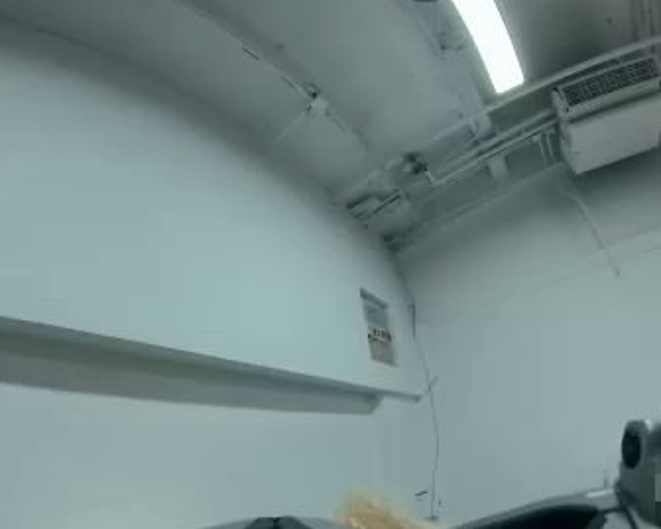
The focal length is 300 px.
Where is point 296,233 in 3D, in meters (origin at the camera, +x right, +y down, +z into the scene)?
(-0.191, -0.182, 1.744)

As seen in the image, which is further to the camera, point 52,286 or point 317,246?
point 317,246

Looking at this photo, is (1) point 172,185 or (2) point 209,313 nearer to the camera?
(2) point 209,313

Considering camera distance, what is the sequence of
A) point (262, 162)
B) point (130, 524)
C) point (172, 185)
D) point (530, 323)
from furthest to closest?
point (530, 323), point (262, 162), point (172, 185), point (130, 524)

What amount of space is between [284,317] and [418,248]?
2.003m

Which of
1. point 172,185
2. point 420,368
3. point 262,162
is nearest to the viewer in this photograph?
point 172,185

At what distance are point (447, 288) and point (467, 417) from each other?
3.644ft

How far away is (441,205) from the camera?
2881 mm

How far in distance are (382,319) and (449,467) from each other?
4.318 ft

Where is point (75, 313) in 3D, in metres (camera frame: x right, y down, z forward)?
(-0.693, 0.088, 0.632)

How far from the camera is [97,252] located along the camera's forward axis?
0.768 metres

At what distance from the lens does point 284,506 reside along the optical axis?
994 mm

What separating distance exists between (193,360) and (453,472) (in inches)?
87.28

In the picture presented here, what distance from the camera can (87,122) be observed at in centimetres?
94.6

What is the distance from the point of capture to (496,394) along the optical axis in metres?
2.105

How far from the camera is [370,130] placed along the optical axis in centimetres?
214.7

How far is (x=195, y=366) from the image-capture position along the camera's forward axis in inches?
39.53

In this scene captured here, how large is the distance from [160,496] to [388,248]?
2742 millimetres

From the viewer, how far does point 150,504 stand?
60.7 centimetres

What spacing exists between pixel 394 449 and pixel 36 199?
239.9 centimetres

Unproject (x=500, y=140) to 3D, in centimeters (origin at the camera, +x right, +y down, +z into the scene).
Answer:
(132.2, -101.3, 234.5)

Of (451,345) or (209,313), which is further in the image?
(451,345)

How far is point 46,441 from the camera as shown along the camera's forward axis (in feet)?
1.579
